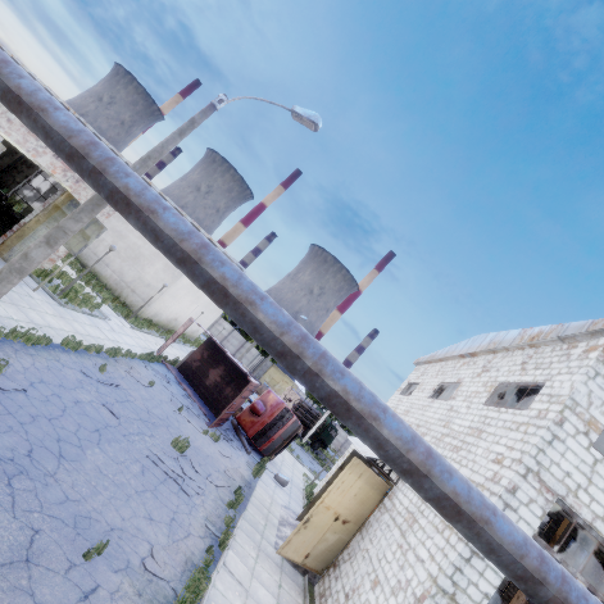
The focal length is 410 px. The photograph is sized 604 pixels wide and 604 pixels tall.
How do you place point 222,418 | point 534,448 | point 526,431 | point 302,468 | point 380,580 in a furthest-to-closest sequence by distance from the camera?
point 302,468 → point 222,418 → point 380,580 → point 526,431 → point 534,448

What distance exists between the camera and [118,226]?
32943mm

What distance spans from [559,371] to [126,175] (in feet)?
37.5

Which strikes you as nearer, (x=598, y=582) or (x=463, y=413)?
(x=463, y=413)

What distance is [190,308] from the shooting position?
38941 millimetres

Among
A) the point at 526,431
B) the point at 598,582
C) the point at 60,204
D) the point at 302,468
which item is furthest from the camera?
the point at 302,468

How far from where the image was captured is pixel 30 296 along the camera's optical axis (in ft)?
57.9

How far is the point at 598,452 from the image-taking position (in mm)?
9348

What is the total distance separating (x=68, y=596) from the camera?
6981 mm

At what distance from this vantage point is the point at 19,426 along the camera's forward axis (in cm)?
980

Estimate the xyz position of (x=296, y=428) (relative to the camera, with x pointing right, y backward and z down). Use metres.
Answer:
(-0.20, -26.36, 8.01)

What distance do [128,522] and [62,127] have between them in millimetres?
8322

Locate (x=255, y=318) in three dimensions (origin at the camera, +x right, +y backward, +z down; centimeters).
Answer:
(-58, -553, 22)

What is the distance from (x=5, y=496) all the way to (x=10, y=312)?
8946 mm

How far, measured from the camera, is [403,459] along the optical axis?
17.0 ft

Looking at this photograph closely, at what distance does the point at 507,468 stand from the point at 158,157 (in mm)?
11760

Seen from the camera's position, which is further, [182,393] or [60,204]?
[182,393]

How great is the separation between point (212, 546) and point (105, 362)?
972 centimetres

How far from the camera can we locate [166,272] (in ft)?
106

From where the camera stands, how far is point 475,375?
1655 cm

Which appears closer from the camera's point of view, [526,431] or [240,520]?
[526,431]

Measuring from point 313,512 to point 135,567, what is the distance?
644cm

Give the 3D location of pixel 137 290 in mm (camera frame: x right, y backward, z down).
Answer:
(-12055, -31967, -900)
